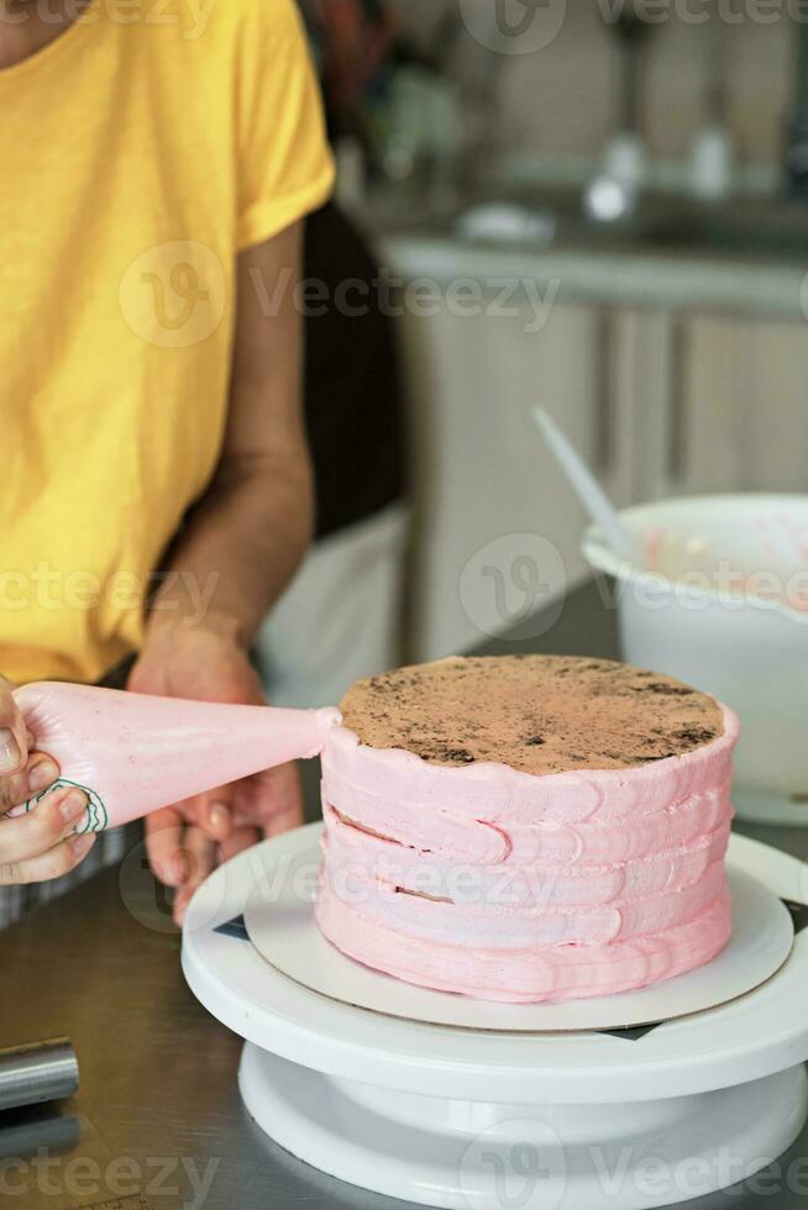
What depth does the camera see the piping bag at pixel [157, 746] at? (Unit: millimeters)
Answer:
1108 millimeters
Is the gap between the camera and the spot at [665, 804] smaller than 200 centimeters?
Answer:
Yes
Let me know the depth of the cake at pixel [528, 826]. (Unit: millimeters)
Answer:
1062 millimeters
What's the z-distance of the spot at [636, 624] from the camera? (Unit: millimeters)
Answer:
1384 millimeters
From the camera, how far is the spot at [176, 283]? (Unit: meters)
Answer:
1.452 meters
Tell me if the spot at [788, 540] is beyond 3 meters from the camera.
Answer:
No
